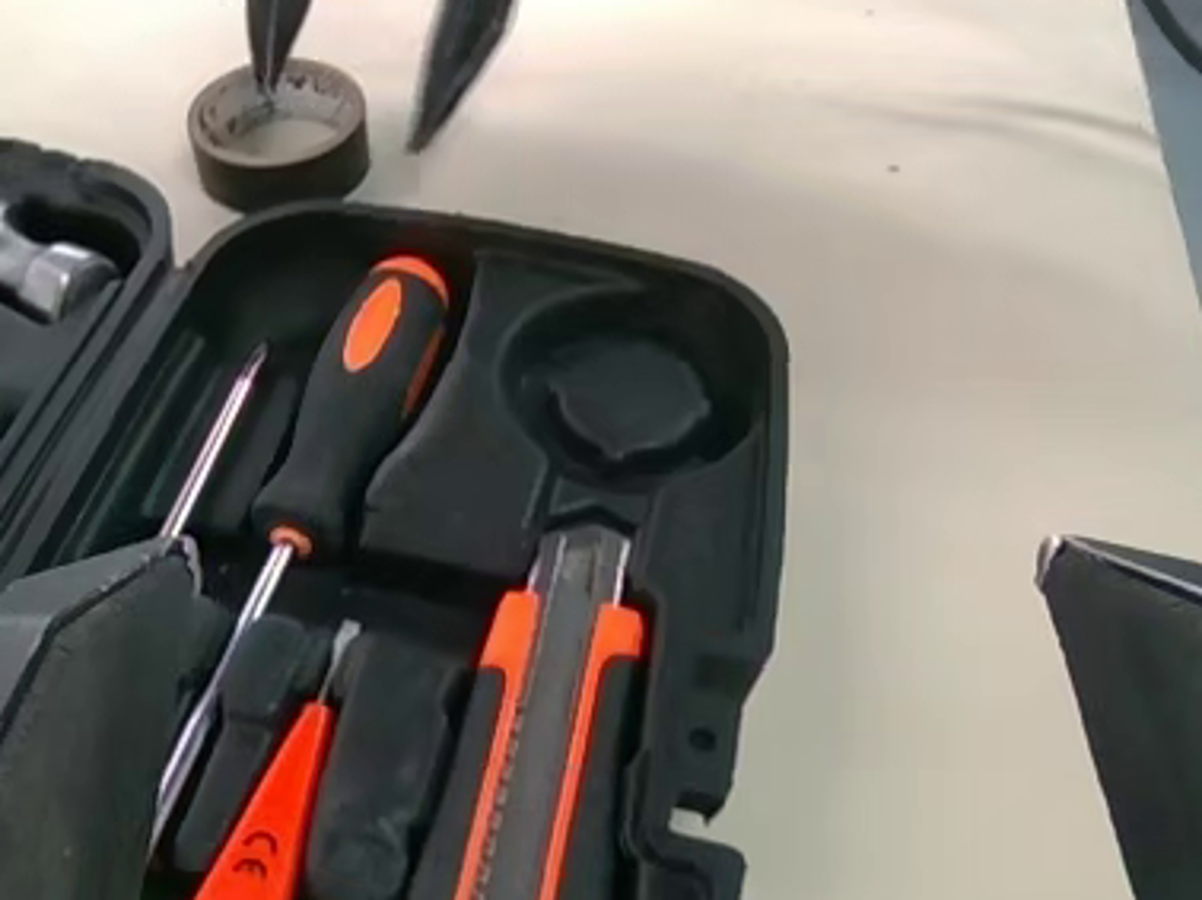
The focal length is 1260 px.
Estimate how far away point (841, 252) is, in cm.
33.2
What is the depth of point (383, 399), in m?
0.27
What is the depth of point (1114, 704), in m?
0.09
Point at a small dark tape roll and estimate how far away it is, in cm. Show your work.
Pixel: (290, 147)
Edges: (191, 149), (363, 119)
Size in pixels = √((363 − 191)² + (149 − 119)²) = 175 px
Actual size ≈ 4.8 cm
Distance = focal length × actual size ÷ size in pixels = 1260 × 4.8 ÷ 175 = 34.6 cm
